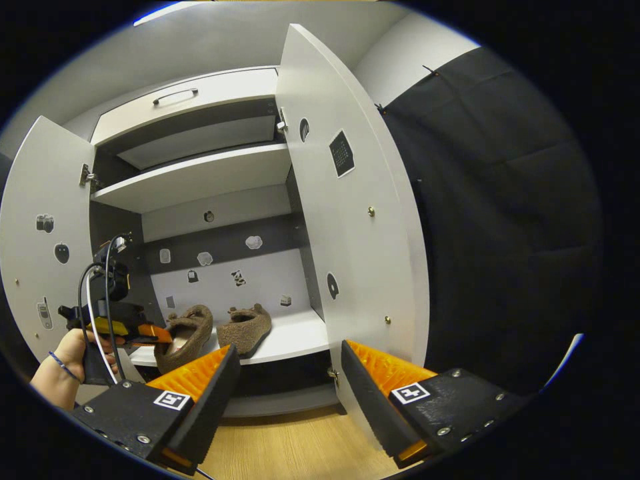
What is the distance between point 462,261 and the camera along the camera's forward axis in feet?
2.770

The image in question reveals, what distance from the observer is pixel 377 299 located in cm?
20.2

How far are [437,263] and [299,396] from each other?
89.7cm

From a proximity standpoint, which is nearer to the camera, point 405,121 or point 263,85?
point 263,85

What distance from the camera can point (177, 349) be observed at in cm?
31.7

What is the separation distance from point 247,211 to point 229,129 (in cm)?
32.5

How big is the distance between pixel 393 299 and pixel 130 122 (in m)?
0.704

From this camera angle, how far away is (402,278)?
16.0 centimetres

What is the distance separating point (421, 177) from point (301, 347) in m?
1.034

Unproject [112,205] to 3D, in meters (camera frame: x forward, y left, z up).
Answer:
(0.384, 0.586, 0.123)

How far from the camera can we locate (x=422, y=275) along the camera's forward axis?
149 mm

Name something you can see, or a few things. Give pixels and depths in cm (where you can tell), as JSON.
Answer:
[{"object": "handle", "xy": [177, 95]}, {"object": "white shoe cabinet", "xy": [189, 180], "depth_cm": 46.5}]

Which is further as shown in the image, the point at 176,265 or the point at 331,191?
the point at 176,265

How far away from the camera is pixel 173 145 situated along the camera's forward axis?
0.499 metres

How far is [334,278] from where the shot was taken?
0.322 meters

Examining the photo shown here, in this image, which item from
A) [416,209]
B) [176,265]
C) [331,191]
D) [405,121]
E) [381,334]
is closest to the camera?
[416,209]

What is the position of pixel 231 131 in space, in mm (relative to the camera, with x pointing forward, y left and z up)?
(560, 268, 402)

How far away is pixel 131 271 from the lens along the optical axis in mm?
450
